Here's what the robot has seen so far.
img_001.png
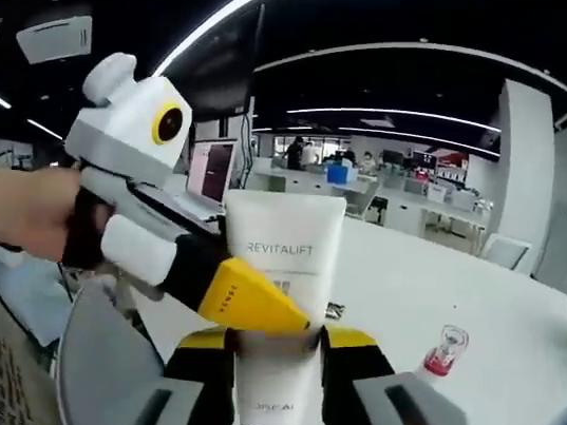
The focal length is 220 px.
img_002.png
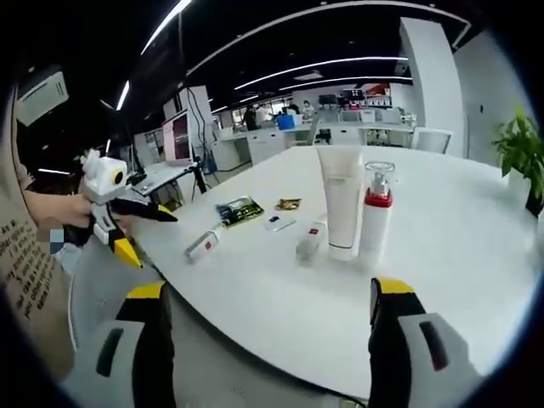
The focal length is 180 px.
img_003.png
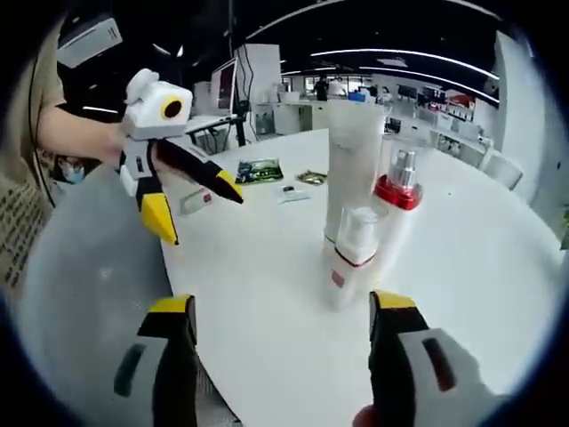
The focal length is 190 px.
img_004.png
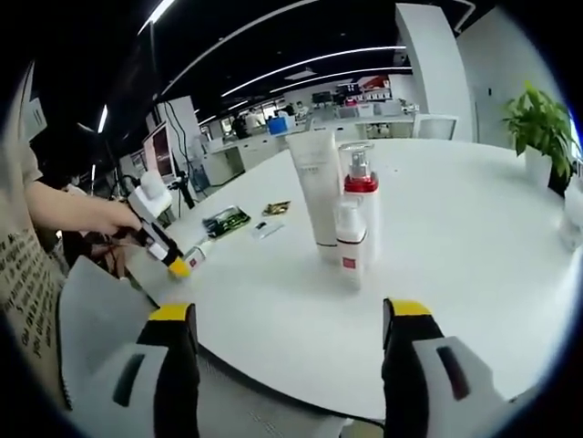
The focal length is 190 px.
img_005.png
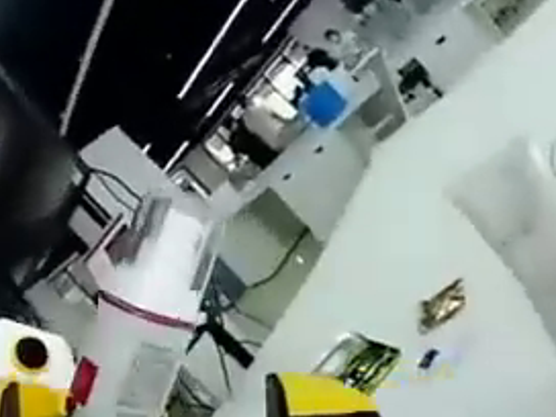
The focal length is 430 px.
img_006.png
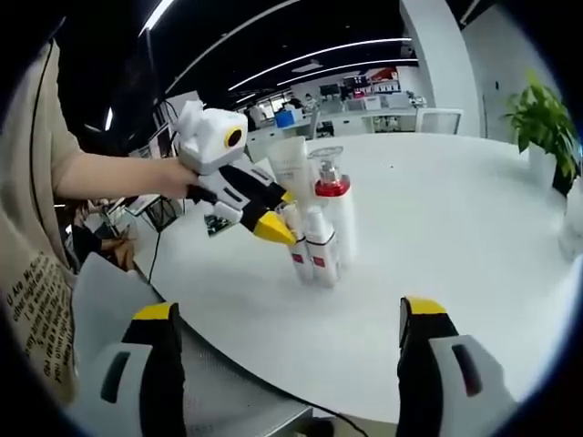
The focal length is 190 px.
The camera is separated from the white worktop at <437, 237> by 0.25 metres.
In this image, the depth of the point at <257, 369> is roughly 0.17 metres.
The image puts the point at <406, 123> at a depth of 3.43 metres.
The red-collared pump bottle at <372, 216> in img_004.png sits 0.21 metres from the camera.
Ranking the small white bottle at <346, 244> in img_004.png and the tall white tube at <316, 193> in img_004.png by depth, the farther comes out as the tall white tube.
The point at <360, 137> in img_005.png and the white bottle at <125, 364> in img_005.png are 2.93 metres apart.
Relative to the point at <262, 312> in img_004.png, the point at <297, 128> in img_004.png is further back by 2.61 metres.
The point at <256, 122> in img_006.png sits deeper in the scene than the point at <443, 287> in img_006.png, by 4.06 metres.
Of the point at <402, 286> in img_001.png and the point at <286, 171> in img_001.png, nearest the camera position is the point at <402, 286> in img_001.png.
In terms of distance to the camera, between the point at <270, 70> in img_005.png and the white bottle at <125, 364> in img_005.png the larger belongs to the point at <270, 70> in img_005.png.
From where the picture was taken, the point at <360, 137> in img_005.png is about 2.94 metres away.
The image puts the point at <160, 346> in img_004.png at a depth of 0.05 metres.
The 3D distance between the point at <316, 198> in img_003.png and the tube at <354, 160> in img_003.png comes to 0.21 metres.
